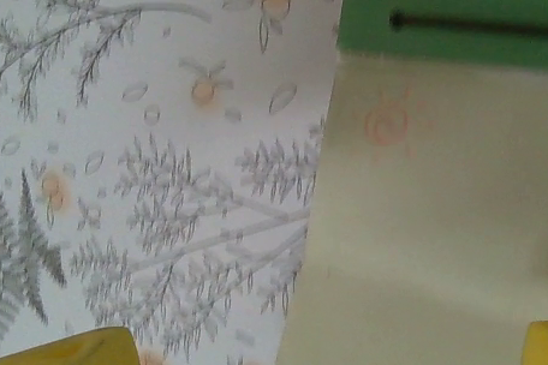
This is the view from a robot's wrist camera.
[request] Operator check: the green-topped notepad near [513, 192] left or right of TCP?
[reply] right
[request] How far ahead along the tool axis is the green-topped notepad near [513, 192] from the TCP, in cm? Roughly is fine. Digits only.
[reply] 3
